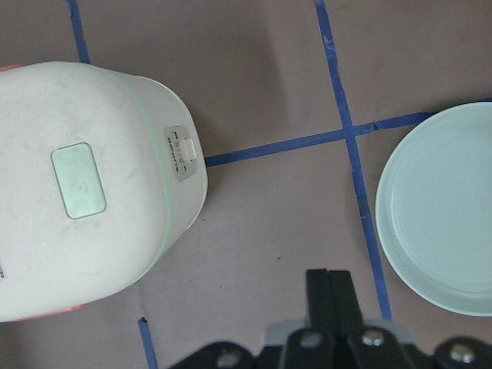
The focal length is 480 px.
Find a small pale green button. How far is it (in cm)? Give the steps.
Location: (78, 176)
Opposite edges: (69, 147), (88, 214)
Size in the image = √((88 - 69)² + (214 - 147)²) = 70 px
Real size ≈ 4.4 cm
Depth = focal length · real size / size in the image = 480 · 4.4 / 70 = 30.2 cm
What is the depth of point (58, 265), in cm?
30.0
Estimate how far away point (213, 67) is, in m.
0.478
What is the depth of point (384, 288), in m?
0.478
